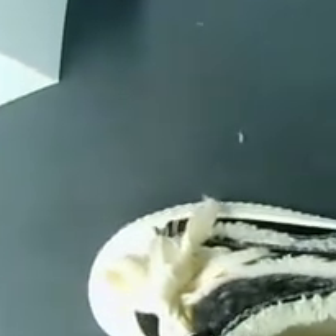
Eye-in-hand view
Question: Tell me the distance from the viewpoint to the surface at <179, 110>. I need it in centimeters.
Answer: ~24.7cm

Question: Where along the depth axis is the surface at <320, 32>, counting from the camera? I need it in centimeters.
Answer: ~21.7cm

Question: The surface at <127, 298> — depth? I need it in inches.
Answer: ~7.2in

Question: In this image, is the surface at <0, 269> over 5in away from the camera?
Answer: Yes

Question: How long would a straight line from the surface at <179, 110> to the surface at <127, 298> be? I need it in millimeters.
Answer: ~134mm

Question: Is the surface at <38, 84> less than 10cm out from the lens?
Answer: No

